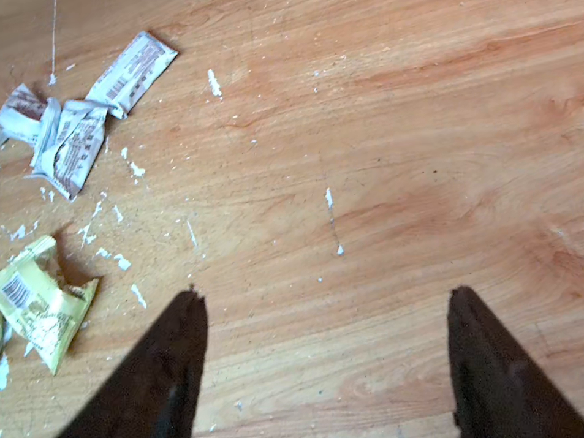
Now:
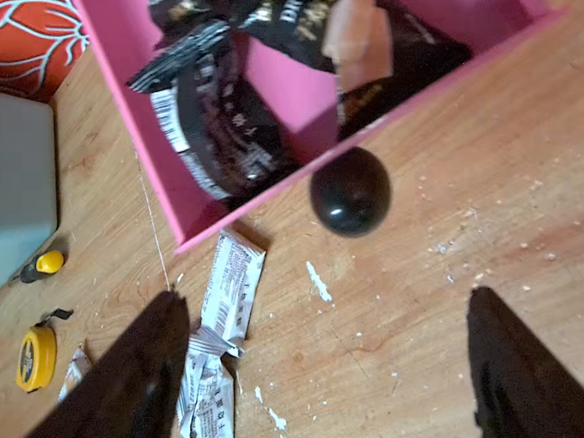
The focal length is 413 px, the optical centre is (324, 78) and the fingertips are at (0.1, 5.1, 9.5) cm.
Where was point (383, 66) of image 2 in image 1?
out of view
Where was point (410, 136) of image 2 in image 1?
[319, 10]
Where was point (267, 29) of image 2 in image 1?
out of view
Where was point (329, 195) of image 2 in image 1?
out of view
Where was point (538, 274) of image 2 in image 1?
[369, 92]
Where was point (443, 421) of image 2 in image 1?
[279, 167]
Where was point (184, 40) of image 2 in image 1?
out of view
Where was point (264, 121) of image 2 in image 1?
out of view
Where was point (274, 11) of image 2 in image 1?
out of view
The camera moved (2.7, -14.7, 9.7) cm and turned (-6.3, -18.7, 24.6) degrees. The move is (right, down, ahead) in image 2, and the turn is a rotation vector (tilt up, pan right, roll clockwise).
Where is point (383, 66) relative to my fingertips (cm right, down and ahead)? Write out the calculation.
Match in image 1: out of view, so can't triangulate
Depth by eye ≈ 13.5 cm
Right of the camera = (x - centre x) * depth / focal length = (383 - 324) * 13.5 / 413 = 1.9 cm
Down from the camera = (y - centre y) * depth / focal length = (66 - 78) * 13.5 / 413 = -0.4 cm
From the fingertips = (right, down, depth) - fingertips = (1.9, -0.4, 13.5) - (0.1, 5.1, 9.5) = (1.8, -5.5, 4.0) cm
Would the fingertips close on that exact spot? no
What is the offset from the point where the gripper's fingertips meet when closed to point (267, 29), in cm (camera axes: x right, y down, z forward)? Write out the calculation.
Match in image 1: out of view, so can't triangulate
Depth by eye ≈ 15.2 cm
Right of the camera = (x - centre x) * depth / focal length = (267 - 324) * 15.2 / 413 = -2.1 cm
Down from the camera = (y - centre y) * depth / focal length = (29 - 78) * 15.2 / 413 = -1.8 cm
From the fingertips = (right, down, depth) - fingertips = (-2.1, -1.8, 15.2) - (0.1, 5.1, 9.5) = (-2.2, -6.9, 5.7) cm
Would the fingertips close on that exact spot? no
